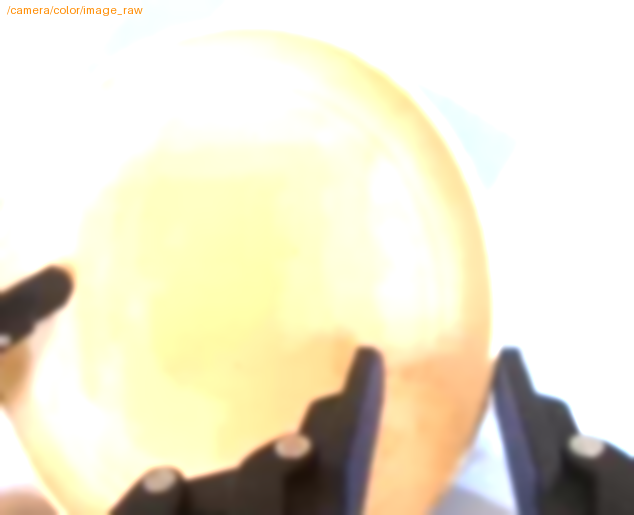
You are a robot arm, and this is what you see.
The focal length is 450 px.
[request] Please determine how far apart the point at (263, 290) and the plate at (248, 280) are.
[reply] Close to 0.008 meters.
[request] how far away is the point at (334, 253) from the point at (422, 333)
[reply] Around 0.042 meters.
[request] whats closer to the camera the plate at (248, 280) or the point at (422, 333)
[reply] I'd say the point at (422, 333).
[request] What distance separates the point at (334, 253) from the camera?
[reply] About 0.160 meters.
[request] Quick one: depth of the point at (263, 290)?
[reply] Its depth is about 0.166 meters.
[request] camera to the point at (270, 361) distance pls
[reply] 0.160 meters from the camera.
